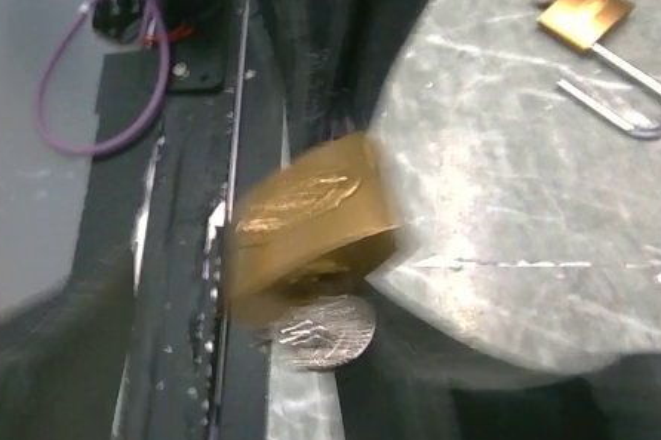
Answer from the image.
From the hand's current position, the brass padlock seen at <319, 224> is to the right.
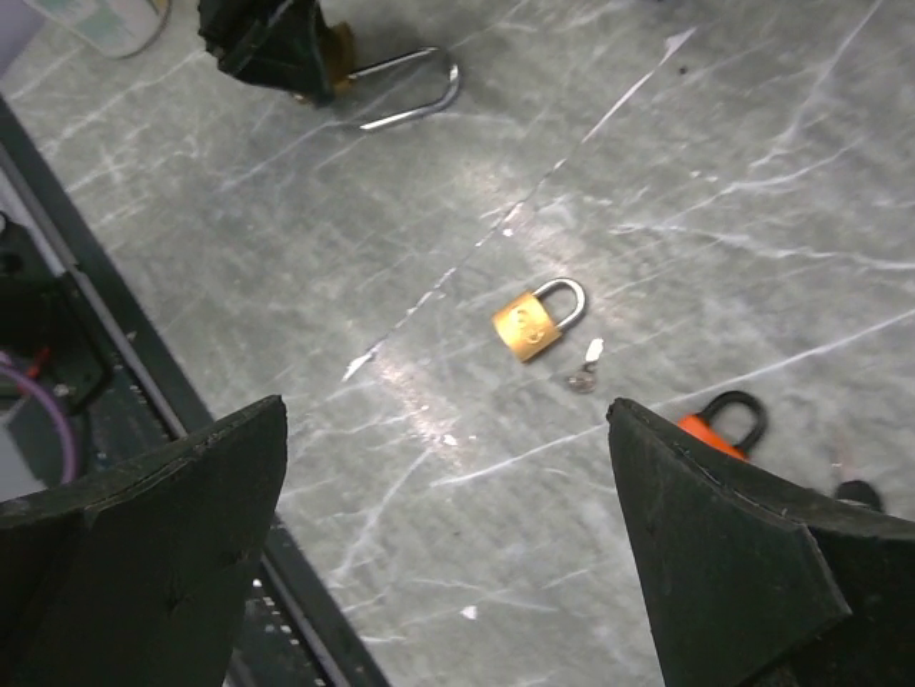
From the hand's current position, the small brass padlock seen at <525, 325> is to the right.
